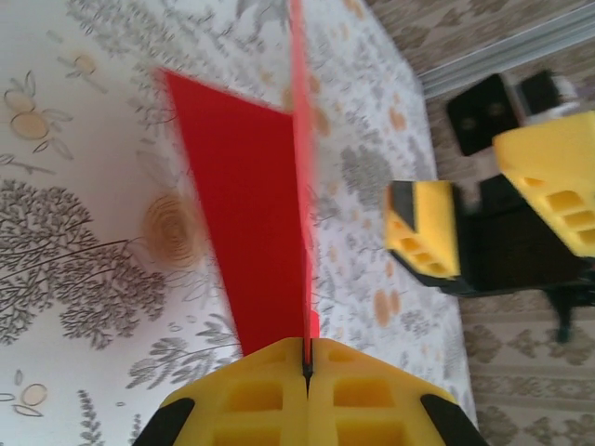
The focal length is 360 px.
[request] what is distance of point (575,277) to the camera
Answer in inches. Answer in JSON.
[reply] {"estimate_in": 6.7}
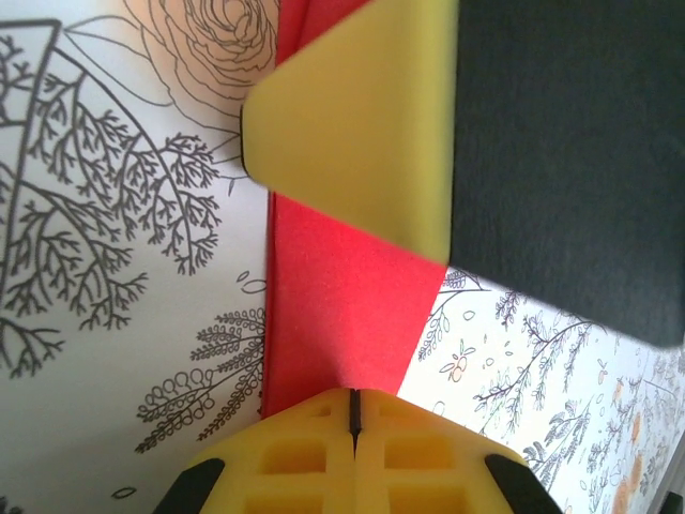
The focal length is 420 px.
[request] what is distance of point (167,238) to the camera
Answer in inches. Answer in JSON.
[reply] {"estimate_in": 2.7}
